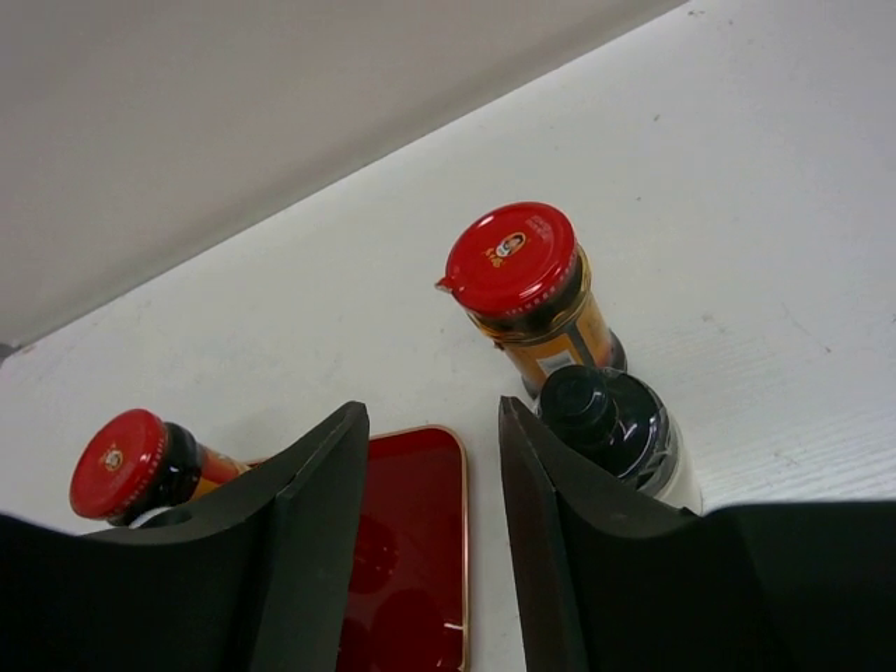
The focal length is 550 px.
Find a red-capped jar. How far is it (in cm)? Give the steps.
Position in the image: (518, 272)
Edges: (475, 323), (589, 278)
Apparent span = sqrt((589 - 475)^2 + (323 - 278)^2) = 123 px
Real span: about 6.0 cm
Distance = focal length * real span / apparent span = 550 * 6.0 / 123 = 26.8 cm
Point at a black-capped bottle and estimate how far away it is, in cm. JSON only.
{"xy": [602, 412], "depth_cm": 19.7}
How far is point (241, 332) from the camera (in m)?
0.560
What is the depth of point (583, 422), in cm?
19.8
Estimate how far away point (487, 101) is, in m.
0.594
